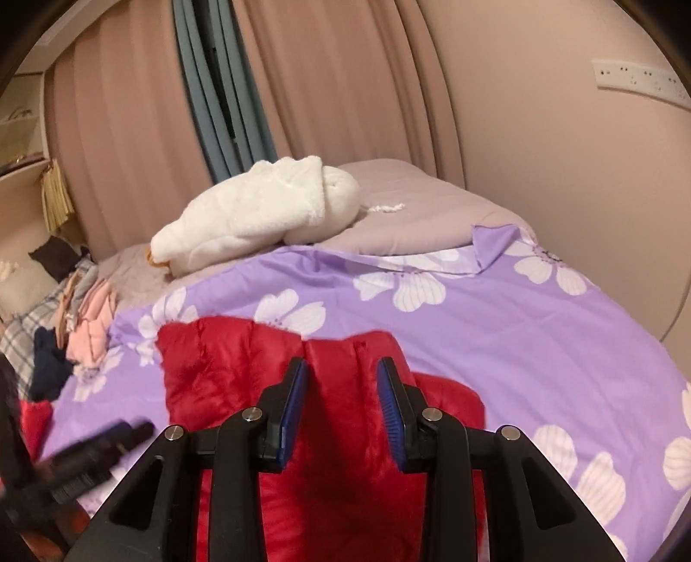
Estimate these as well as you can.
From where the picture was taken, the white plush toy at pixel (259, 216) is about 52 centimeters away.
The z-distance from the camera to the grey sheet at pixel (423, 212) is 55 centimeters.
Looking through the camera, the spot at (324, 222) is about 54 centimeters away.
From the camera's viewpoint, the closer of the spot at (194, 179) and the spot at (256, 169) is the spot at (256, 169).
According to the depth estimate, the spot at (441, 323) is 35 centimeters from the camera.
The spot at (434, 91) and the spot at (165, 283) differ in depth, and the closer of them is the spot at (165, 283).
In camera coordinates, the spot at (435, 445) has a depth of 7 centimeters.
